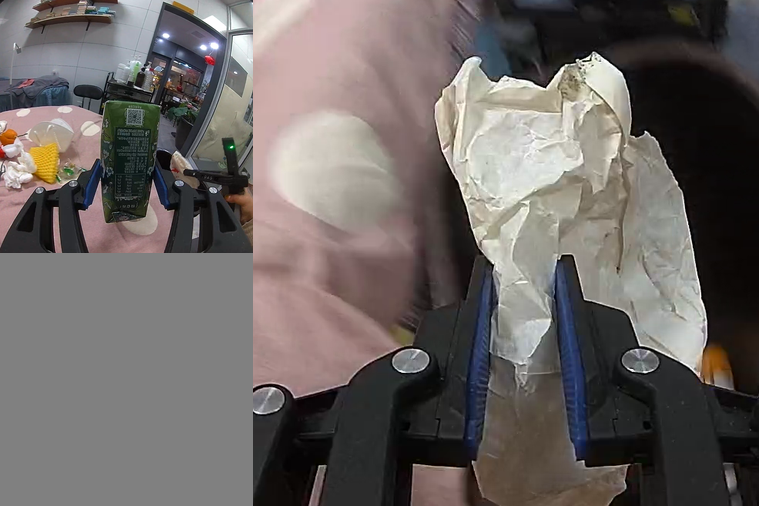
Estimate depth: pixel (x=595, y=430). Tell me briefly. About 6.8 cm.
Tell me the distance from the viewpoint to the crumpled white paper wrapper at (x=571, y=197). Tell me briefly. 12.5 cm.
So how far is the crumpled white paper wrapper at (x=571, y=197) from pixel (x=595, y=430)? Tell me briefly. Looks like 7.1 cm.
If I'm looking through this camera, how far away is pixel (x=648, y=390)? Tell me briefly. Approximately 7.3 cm.
